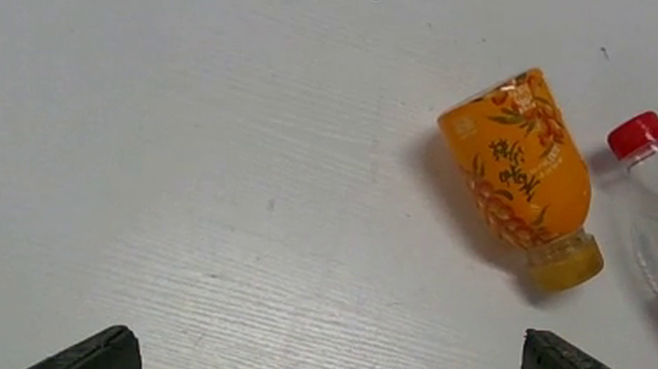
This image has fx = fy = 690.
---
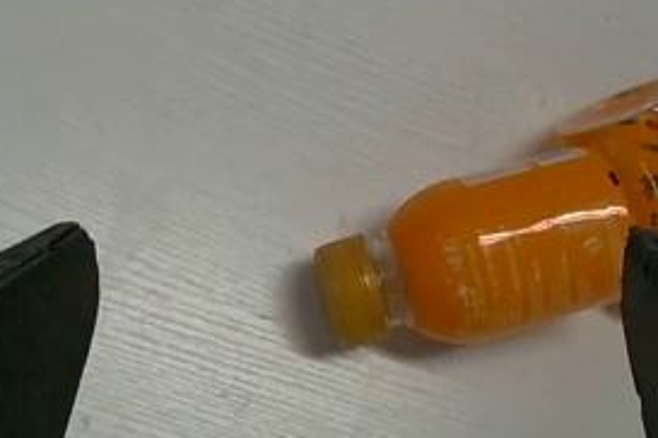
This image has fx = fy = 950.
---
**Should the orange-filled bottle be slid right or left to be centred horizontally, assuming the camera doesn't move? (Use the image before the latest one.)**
left

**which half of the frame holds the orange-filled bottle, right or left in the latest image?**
right

